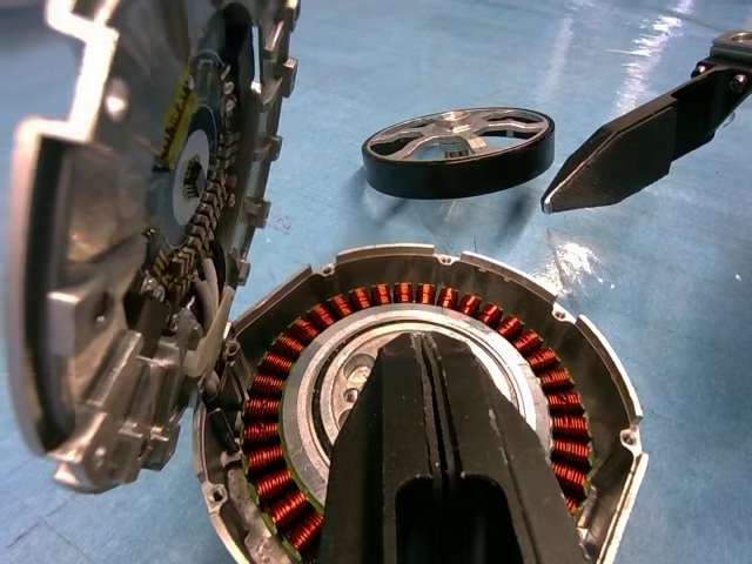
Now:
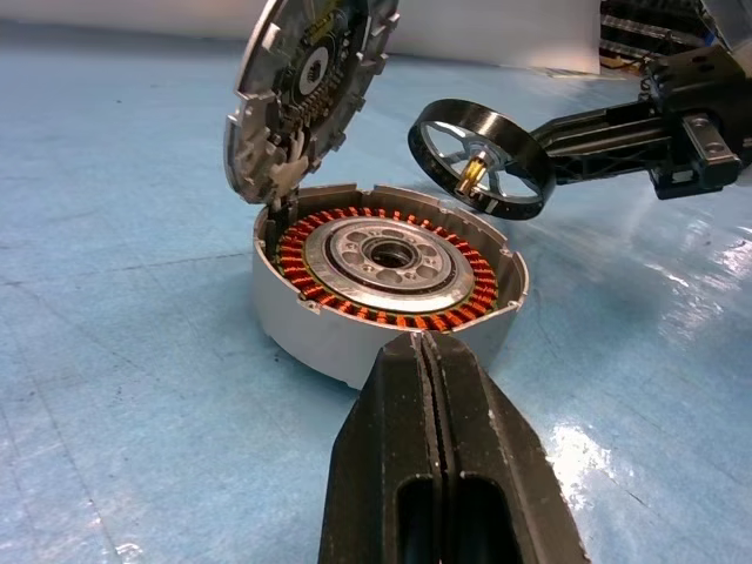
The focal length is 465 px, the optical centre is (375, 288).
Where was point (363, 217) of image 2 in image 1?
[342, 322]
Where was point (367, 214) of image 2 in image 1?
[344, 311]
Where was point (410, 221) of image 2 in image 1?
[406, 296]
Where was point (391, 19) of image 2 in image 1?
[289, 6]
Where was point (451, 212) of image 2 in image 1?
[457, 259]
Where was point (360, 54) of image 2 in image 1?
[255, 85]
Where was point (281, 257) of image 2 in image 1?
[259, 483]
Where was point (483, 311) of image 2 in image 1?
[584, 454]
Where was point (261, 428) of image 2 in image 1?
out of view
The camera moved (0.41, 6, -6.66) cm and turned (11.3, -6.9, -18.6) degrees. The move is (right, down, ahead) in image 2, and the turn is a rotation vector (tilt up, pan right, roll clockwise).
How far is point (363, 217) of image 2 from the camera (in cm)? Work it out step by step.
Match in image 1: (342, 322)
Lens distortion: small
With the camera's turn undone = (342, 322) rotated by (-11.3, 6.9, 18.6) degrees = (373, 411)
Disparity in y = 411 - 217 = 194 px
Pixels from centre = 411 - 288 = 123 px
Depth = (focal length * move down - pixels from centre * move ahead) / disparity = (465 * 6 - 123 * (-6.66)) / 194 = (2790 - (-819.18)) / 194 = 3609.18 / 194 = 18.6 cm
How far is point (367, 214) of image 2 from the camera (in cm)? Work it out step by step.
Match in image 1: (344, 311)
Lens distortion: small
With the camera's turn undone = (344, 311) rotated by (-11.3, 6.9, 18.6) degrees = (378, 401)
Disparity in y = 401 - 214 = 187 px
Pixels from centre = 401 - 288 = 113 px
Depth = (focal length * move down - pixels from centre * move ahead) / disparity = (465 * 6 - 113 * (-6.66)) / 187 = (2790 - (-752.58)) / 187 = 3542.58 / 187 = 18.9 cm
